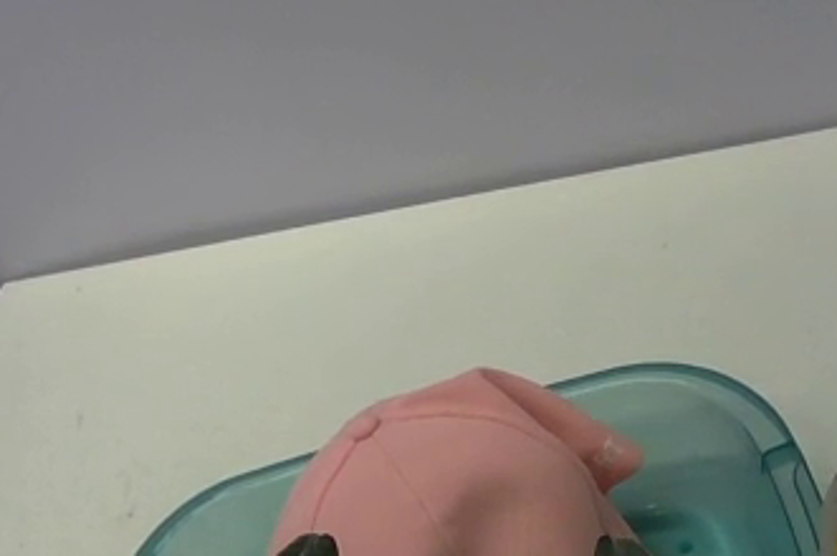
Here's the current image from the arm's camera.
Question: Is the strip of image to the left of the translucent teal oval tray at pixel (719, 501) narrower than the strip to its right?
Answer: No

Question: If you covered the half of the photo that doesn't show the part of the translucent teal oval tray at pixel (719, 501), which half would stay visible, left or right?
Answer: Right

